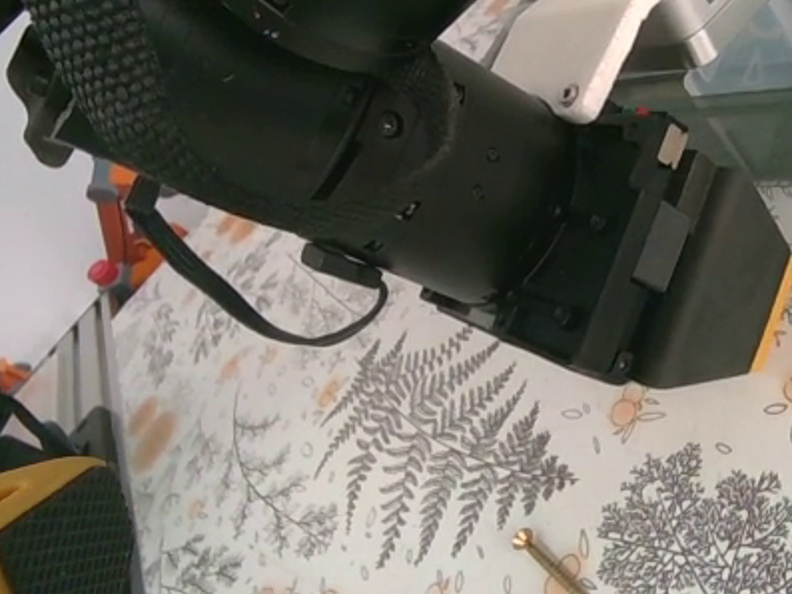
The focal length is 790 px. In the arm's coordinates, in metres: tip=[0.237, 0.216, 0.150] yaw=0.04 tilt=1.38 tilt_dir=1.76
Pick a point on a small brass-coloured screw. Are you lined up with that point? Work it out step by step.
Small brass-coloured screw: at (553, 565)
Where the gripper would land, going straight down: below the picture
Gap right in the picture: about -0.086 m
Gap up in the picture: about 0.068 m
Picture right, in the arm's axes = (cos(yaw), sin(yaw)) = (cos(0.04), sin(0.04)) = (0.999, 0.040)
Picture up, in the arm's axes = (-sin(yaw), cos(yaw)) = (-0.040, 0.999)
Move = gap right * picture right + gap up * picture up = -0.086 * (0.999, 0.040) + 0.068 * (-0.040, 0.999) = (-0.089, 0.064) m
Target = tip + move = (0.237, 0.216) + (-0.089, 0.064) = (0.148, 0.280) m
Distance to move = sqrt((-0.089)^2 + 0.064^2) = 0.110 m
Lined up (within 0.02 m)? 0.110 >= 0.02, so no
